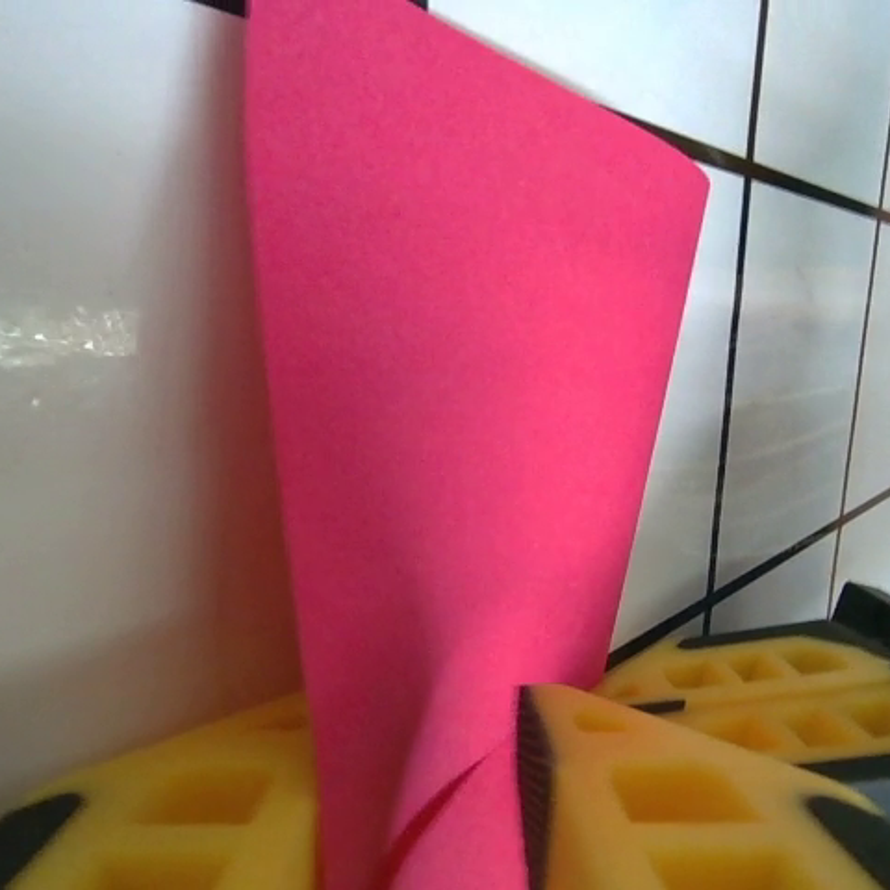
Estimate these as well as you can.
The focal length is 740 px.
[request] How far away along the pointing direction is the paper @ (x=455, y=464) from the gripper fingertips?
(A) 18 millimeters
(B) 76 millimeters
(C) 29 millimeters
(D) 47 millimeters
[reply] A
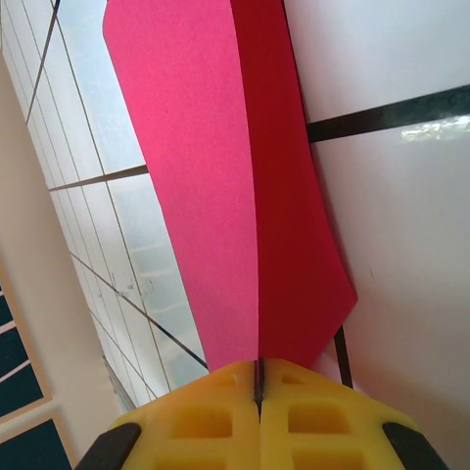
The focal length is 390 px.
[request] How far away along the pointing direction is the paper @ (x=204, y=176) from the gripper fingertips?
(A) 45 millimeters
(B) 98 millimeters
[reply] A
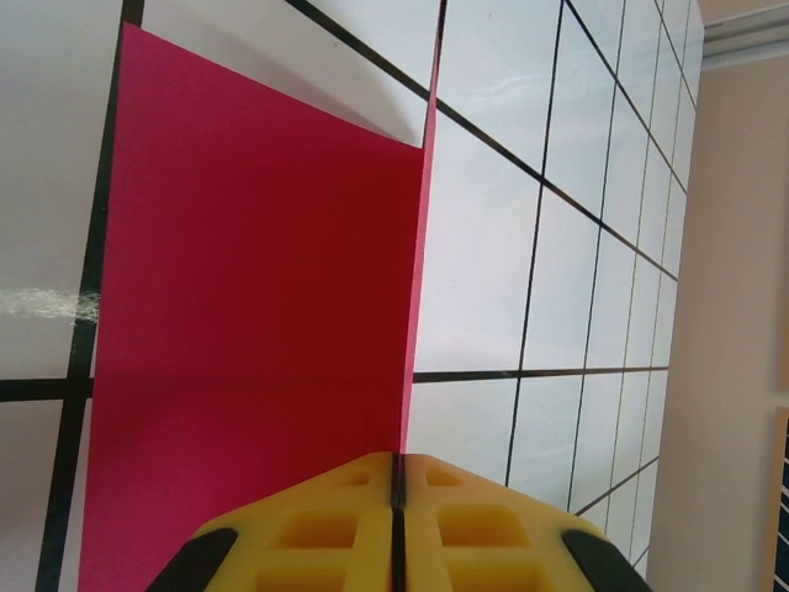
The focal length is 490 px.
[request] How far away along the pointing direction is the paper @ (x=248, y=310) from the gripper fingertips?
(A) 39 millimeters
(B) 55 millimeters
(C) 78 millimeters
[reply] A
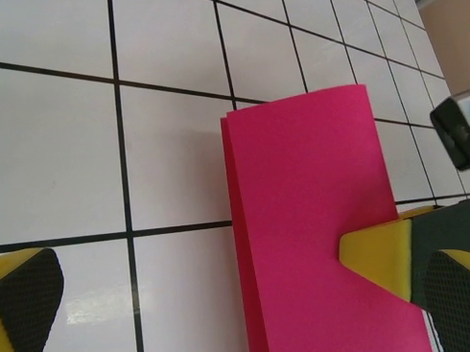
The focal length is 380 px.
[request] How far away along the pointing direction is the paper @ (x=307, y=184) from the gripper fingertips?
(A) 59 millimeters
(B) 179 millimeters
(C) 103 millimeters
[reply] C
